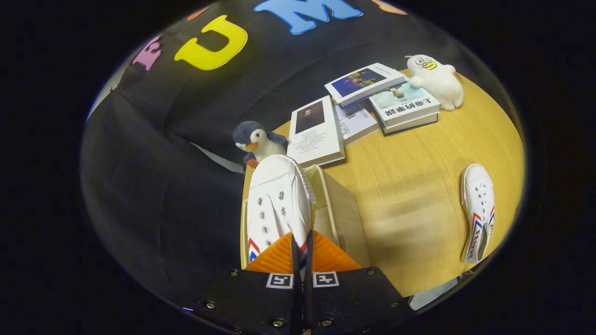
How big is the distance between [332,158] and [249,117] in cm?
57.2

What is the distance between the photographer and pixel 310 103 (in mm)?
508

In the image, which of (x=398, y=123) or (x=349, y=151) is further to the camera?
(x=349, y=151)

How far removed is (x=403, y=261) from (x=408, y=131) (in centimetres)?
35.1

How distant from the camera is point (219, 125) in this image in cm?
73.0

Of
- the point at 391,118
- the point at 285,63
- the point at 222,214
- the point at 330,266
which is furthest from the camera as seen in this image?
the point at 222,214

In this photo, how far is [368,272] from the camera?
6.2cm

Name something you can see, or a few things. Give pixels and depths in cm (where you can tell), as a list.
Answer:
- held shoe (278, 200)
- open storage box (342, 218): 19.9 cm
- thick book (404, 108): 26.7 cm
- loose shoe (477, 211)

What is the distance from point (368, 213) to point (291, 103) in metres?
0.638

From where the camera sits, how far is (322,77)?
0.544m

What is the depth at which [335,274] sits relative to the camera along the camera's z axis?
6.6 centimetres

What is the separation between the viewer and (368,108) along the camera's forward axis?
387 mm

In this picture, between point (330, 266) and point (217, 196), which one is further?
point (217, 196)

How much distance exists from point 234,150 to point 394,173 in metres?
0.919

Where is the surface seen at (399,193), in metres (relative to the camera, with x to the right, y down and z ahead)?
(0.210, 0.049, 0.279)

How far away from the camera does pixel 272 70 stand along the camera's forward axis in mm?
496

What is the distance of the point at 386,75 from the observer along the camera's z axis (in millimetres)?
303

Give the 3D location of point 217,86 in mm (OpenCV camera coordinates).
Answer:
(-394, -465, 515)
